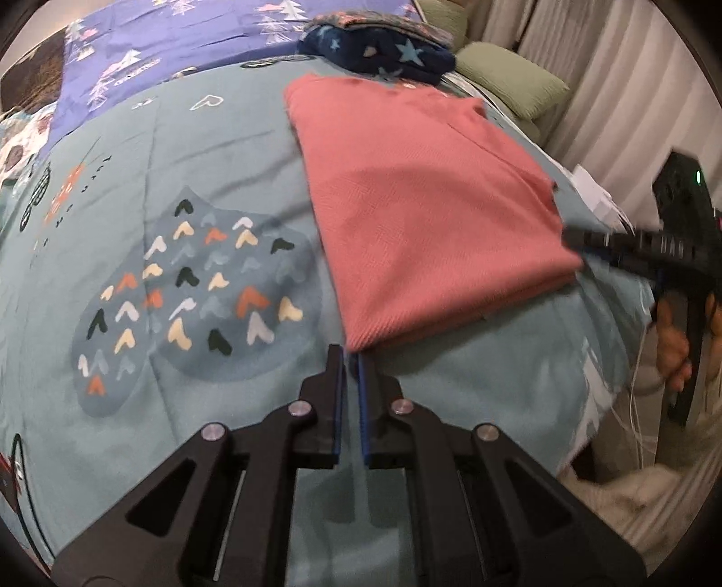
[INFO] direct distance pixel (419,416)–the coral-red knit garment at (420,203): 4.3 inches
